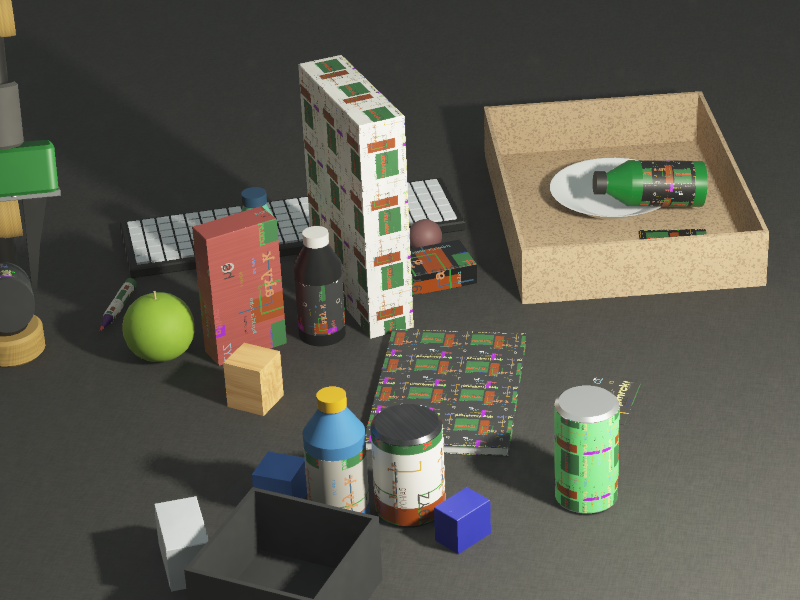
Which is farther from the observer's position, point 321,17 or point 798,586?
point 321,17

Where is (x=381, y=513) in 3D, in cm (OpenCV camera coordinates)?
(-1.9, 22.2, 215.5)

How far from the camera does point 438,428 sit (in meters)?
2.11

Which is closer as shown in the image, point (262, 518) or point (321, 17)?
point (262, 518)

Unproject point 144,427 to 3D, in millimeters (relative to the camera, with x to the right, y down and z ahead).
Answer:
(-287, 143, 2329)

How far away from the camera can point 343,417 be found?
2103 millimetres

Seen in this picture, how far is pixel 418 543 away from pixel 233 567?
0.19 meters

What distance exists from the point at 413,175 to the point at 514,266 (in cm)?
30.1

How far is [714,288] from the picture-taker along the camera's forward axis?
253.4 centimetres

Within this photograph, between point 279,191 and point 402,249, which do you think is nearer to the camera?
point 402,249

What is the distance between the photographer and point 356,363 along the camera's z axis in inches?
95.46

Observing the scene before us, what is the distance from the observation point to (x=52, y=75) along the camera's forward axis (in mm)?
3154

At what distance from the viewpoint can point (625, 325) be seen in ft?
8.11

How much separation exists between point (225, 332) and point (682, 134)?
0.79 m

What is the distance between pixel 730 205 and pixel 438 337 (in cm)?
48.1

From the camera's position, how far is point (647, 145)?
9.406 feet

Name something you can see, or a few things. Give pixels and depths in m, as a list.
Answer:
- block (253, 379): 2.318 m
- bin (288, 553): 2.109 m

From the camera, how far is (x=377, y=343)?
2460 mm
